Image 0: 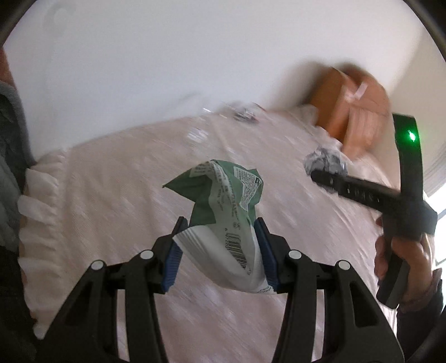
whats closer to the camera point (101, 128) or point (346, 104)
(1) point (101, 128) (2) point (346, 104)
(1) point (101, 128)
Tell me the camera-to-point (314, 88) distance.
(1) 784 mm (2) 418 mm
(2) 418 mm
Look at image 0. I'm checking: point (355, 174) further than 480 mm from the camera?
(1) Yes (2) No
(2) No
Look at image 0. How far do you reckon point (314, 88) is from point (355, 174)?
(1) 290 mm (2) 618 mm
(1) 290 mm
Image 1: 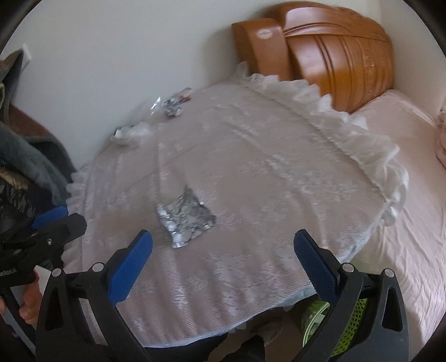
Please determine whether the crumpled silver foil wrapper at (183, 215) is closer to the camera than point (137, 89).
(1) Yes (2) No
(1) Yes
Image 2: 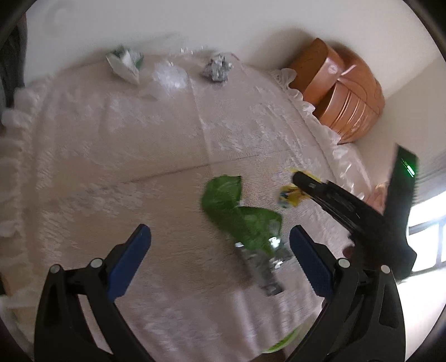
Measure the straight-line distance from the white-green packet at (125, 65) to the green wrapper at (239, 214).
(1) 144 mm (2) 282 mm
(2) 282 mm
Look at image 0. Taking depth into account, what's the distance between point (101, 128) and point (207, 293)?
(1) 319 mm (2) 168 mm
(1) 319 mm
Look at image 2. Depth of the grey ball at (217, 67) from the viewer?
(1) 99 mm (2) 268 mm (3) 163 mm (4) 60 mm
(2) 268 mm
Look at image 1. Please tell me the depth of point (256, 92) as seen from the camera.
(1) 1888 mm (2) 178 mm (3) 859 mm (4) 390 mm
(4) 390 mm
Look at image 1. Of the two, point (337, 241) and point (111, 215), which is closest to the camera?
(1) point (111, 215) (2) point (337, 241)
(2) point (337, 241)
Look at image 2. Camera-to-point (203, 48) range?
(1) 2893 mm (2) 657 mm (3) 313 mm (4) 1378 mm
(3) 313 mm
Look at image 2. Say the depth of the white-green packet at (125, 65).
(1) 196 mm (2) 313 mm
(1) 196 mm
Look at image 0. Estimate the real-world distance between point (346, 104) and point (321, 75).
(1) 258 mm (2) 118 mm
(2) 118 mm
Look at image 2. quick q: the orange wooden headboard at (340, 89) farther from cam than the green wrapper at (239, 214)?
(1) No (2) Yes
(2) Yes
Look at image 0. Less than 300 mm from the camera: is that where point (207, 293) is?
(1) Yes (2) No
(1) Yes
